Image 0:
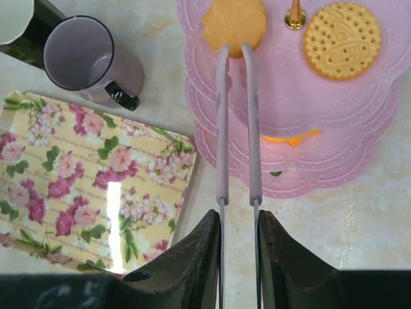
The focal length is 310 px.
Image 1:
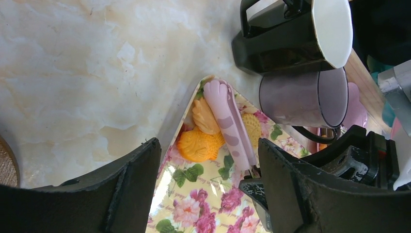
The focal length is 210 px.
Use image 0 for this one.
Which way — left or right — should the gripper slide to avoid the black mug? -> right
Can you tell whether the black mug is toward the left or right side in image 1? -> right
